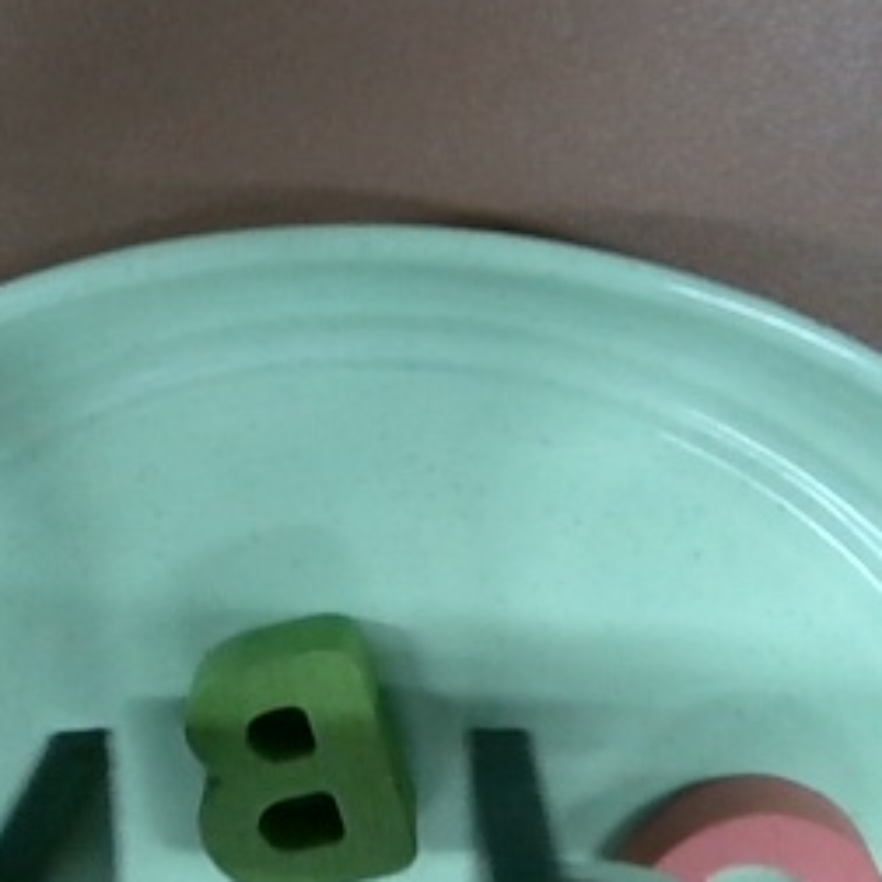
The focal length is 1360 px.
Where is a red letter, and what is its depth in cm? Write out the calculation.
Location: (764, 848)
Endpoints: (614, 857), (866, 846)
Span in pixels = √((866 - 614)² + (857 - 846)²) = 252 px
True span ≈ 2.9 cm
Distance from the camera = focal length × true span / span in pixels = 1360 × 2.9 / 252 = 15.7 cm
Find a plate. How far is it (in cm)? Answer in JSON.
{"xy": [295, 439], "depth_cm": 14.9}
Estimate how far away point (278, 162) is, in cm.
14.6
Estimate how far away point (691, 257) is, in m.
0.15
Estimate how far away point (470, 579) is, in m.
0.15
